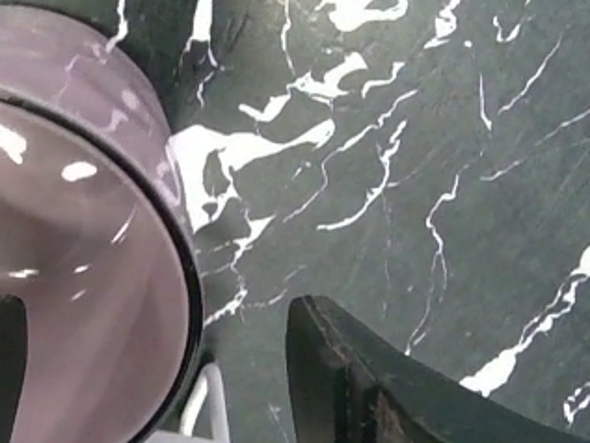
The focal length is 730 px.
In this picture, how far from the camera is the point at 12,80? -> about 0.113 m
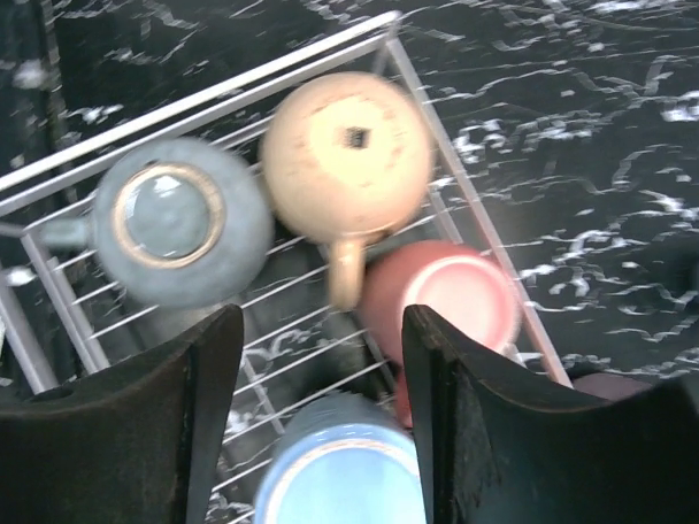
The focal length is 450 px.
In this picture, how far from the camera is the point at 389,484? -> about 0.230 m
